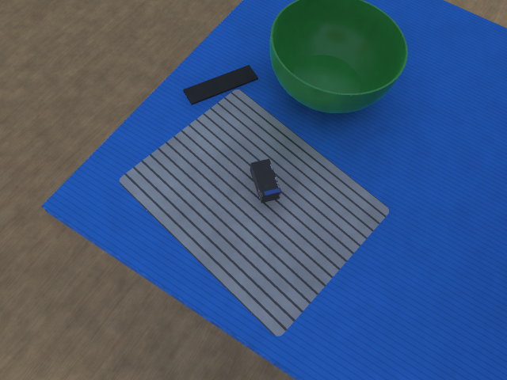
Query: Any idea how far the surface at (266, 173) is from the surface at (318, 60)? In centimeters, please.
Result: 28.1
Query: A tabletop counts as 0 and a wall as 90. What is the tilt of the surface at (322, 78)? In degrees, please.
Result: 0
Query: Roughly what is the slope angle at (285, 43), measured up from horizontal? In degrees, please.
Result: 56
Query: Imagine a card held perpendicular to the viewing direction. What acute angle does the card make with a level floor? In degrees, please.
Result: 27
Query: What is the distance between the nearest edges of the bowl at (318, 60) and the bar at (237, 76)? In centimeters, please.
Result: 4.3
